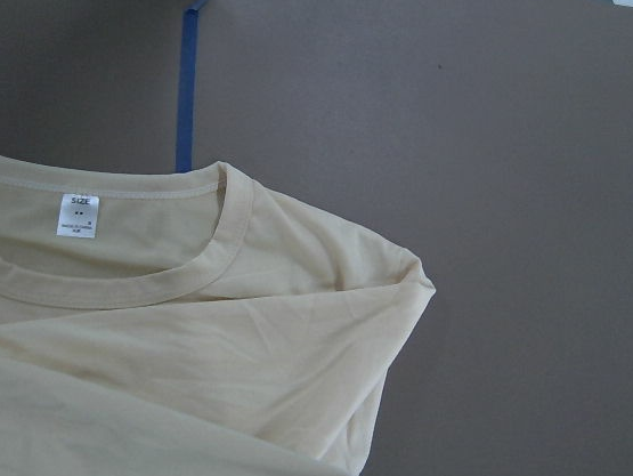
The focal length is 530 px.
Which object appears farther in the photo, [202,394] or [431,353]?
[431,353]

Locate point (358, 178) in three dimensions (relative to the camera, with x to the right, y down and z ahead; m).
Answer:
(0.029, -0.041, 0.368)

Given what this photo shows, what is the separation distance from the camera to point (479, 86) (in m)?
0.406

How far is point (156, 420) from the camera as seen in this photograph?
0.816 ft

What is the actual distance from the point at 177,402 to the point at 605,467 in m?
0.292

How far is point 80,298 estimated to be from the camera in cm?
31.2

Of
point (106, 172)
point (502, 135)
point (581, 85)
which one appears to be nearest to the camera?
point (106, 172)

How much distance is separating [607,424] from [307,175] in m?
0.274

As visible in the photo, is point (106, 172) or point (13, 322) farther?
point (106, 172)

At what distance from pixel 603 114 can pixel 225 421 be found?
1.225 ft

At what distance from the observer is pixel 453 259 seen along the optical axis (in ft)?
1.215

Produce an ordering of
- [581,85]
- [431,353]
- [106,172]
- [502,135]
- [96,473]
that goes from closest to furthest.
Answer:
[96,473] < [106,172] < [431,353] < [502,135] < [581,85]

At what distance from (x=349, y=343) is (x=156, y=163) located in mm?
168

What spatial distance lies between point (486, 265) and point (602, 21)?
25.0 centimetres

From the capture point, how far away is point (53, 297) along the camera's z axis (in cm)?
30.8

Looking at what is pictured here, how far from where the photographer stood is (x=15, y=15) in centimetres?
33.9

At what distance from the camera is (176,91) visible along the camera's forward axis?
35.2 centimetres

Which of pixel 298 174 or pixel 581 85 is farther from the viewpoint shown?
pixel 581 85

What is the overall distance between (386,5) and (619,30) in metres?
0.213

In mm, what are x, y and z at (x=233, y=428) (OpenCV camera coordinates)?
(-49, 113, 315)

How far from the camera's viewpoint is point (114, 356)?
30.9cm

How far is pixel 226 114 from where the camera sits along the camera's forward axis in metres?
0.356

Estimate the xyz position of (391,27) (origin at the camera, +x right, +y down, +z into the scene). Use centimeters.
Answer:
(5.7, -15.8, 39.9)
